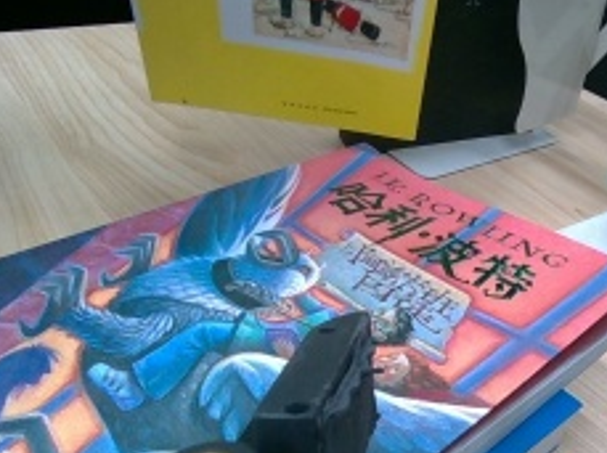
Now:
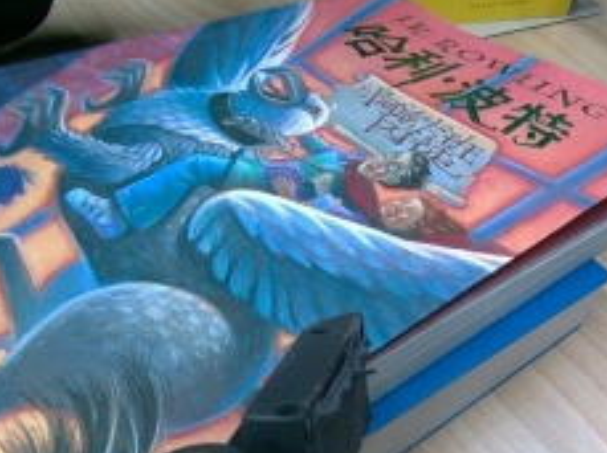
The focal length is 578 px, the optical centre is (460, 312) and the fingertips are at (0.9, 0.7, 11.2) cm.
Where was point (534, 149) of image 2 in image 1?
[503, 301]
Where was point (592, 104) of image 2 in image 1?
[550, 254]
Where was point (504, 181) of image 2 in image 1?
[479, 334]
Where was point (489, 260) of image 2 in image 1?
[469, 413]
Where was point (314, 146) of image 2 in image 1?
[308, 306]
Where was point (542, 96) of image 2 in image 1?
[506, 247]
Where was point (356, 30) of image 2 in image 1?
[339, 189]
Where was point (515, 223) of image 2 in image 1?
[490, 376]
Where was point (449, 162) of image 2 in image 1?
[429, 318]
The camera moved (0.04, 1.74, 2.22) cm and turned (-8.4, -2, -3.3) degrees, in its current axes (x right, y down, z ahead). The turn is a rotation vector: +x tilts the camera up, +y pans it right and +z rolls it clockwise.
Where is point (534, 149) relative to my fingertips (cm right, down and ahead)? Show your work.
In image 1: (503, 301)
Lens distortion: small
Corrected for the turn = (503, 301) rotated by (8.4, 2, 3.3) degrees = (527, 218)
Disparity in y = 218 - 149 = 69 px
Pixels from centre = 218 - 312 = -94 px
Depth = (focal length * move down - pixels from centre * move ahead) / disparity = (578 * 1.74 - (-94) * 2.22) / 69 = (1005.72 - (-208.68)) / 69 = 1214.4 / 69 = 17.6 cm
Right of the camera = (x - centre x) * depth / focal length = (534 - 460) * 17.6 / 578 = 2.3 cm
Down from the camera = (y - centre y) * depth / focal length = (149 - 312) * 17.6 / 578 = -5.0 cm
Offset = (right, down, depth) - fingertips = (2.3, -5.0, 17.6) - (0.9, 0.7, 11.2) = (1.4, -5.7, 6.4) cm
Is that point where the fingertips would close? no
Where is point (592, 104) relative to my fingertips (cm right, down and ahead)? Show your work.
In image 1: (550, 254)
Lens distortion: small
Corrected for the turn = (550, 254) rotated by (8.4, 2, 3.3) degrees = (579, 172)
Disparity in y = 172 - 104 = 68 px
Pixels from centre = 172 - 312 = -140 px
Depth = (focal length * move down - pixels from centre * move ahead) / disparity = (578 * 1.74 - (-140) * 2.22) / 68 = (1005.72 - (-310.8)) / 68 = 1316.52 / 68 = 19.4 cm
Right of the camera = (x - centre x) * depth / focal length = (592 - 460) * 19.4 / 578 = 4.4 cm
Down from the camera = (y - centre y) * depth / focal length = (104 - 312) * 19.4 / 578 = -7.0 cm
Offset = (right, down, depth) - fingertips = (4.4, -7.0, 19.4) - (0.9, 0.7, 11.2) = (3.5, -7.7, 8.2) cm
Is that point where the fingertips would close? no
